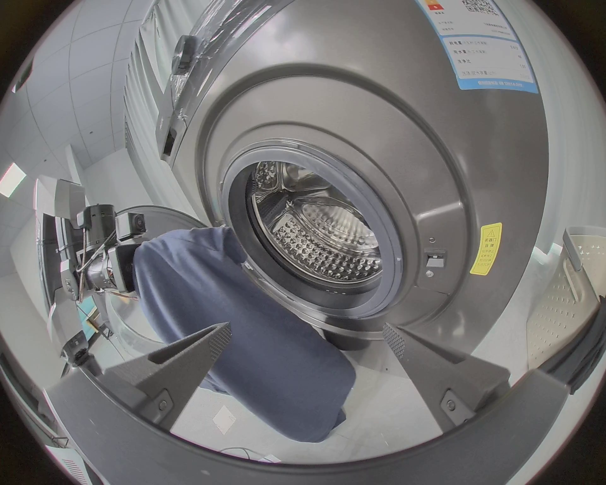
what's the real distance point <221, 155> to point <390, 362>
Approx. 55.0 centimetres
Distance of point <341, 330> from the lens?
Approx. 33.0 centimetres
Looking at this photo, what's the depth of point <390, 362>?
Approx. 31.2 centimetres
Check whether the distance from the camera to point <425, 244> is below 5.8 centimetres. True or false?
False
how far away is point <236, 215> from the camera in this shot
Approx. 31.2 centimetres
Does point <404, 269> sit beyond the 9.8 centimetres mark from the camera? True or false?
True
